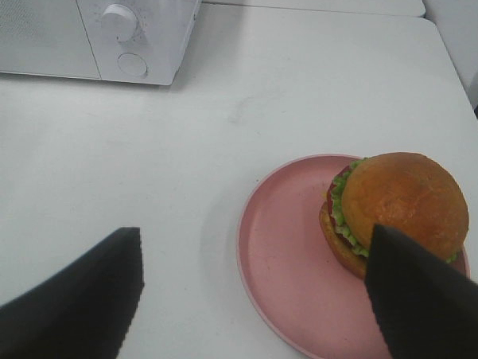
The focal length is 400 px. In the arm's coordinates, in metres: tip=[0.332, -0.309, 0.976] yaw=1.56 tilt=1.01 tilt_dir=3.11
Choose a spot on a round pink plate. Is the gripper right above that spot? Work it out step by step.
Round pink plate: pixel (279, 272)
Where the gripper would land: below the image
Gap right in the image ~ 0.038 m
Gap up in the image ~ 0.084 m
Image right, in the arm's axes = (cos(yaw), sin(yaw)) = (cos(1.56), sin(1.56)) = (0.011, 1.000)
Image up, in the arm's axes = (-sin(yaw), cos(yaw)) = (-1.000, 0.011)
Move = gap right * image right + gap up * image up = 0.038 * (0.011, 1.000) + 0.084 * (-1.000, 0.011) = (-0.084, 0.039) m
Target = tip + move = (0.332, -0.309) + (-0.084, 0.039) = (0.248, -0.270) m
Distance to move = sqrt((-0.084)**2 + 0.039**2) = 0.093 m
Lined up (within 0.02 m)? 0.093 >= 0.02, so no
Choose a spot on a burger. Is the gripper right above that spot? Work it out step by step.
Burger: pixel (394, 208)
Where the gripper would land: below the image
Gap right in the image ~ 0.117 m
Gap up in the image ~ 0.100 m
Image right, in the arm's axes = (cos(yaw), sin(yaw)) = (cos(1.56), sin(1.56)) = (0.011, 1.000)
Image up, in the arm's axes = (-sin(yaw), cos(yaw)) = (-1.000, 0.011)
Move = gap right * image right + gap up * image up = 0.117 * (0.011, 1.000) + 0.100 * (-1.000, 0.011) = (-0.099, 0.118) m
Target = tip + move = (0.332, -0.309) + (-0.099, 0.118) = (0.233, -0.191) m
Distance to move = sqrt((-0.099)**2 + 0.118**2) = 0.154 m
Lined up (within 0.02 m)? 0.154 >= 0.02, so no
